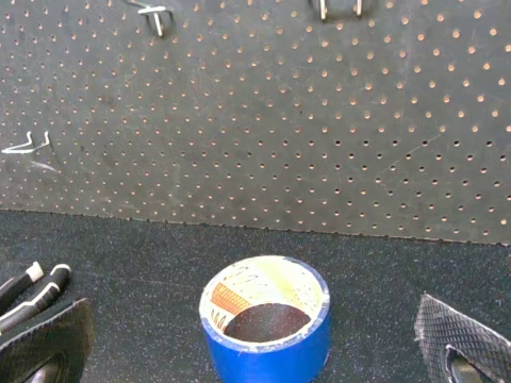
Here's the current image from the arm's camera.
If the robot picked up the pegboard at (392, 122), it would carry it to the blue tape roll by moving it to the left in the frame.
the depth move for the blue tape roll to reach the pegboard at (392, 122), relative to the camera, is farther
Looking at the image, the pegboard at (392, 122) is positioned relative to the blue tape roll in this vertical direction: up.
